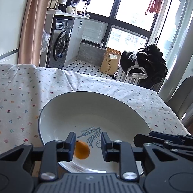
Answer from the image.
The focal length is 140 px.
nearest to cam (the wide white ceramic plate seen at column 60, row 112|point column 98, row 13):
wide white ceramic plate seen at column 60, row 112
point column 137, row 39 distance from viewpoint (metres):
2.53
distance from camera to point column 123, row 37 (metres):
2.58
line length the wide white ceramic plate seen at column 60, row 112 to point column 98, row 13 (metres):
2.75
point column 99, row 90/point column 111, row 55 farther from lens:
point column 111, row 55
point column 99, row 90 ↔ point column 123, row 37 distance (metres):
2.52
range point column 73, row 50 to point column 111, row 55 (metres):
0.67
